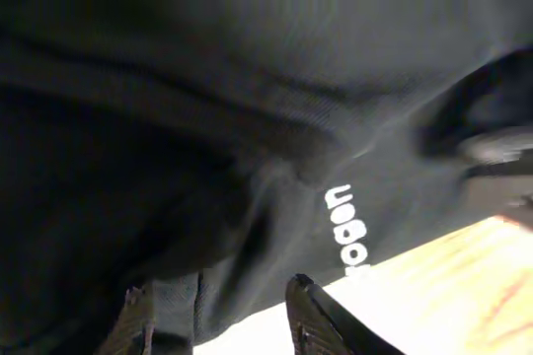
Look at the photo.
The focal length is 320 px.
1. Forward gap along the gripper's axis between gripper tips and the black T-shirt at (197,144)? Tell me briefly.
32mm.
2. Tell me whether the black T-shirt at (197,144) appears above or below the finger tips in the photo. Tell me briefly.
In the photo, the black T-shirt at (197,144) is above the finger tips.
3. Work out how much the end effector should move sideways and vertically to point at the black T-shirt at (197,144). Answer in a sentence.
That's 7mm left and 35mm up.
